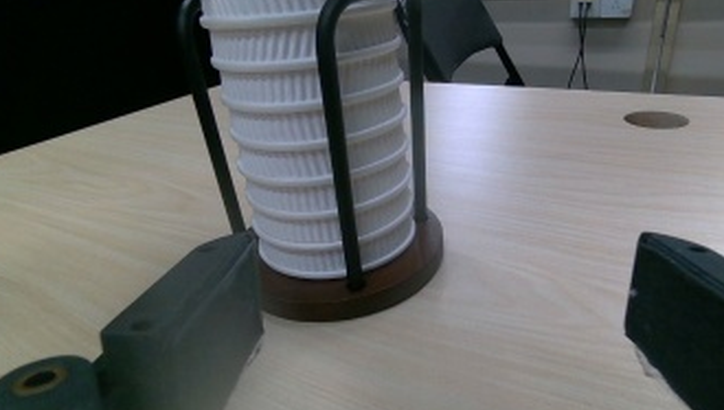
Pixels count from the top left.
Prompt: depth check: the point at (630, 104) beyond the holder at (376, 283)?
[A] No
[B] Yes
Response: B

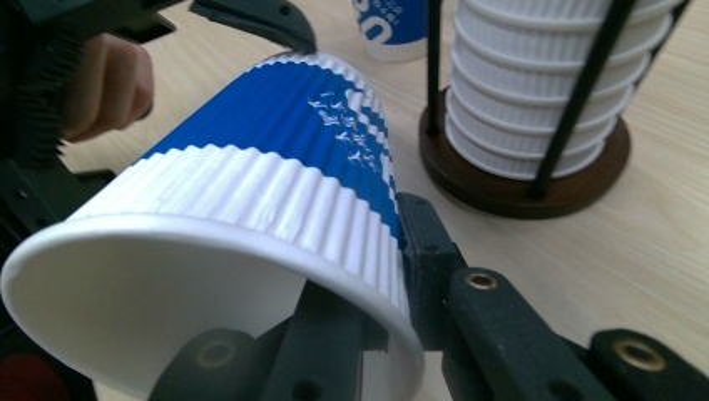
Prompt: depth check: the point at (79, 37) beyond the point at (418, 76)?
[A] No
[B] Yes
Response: A

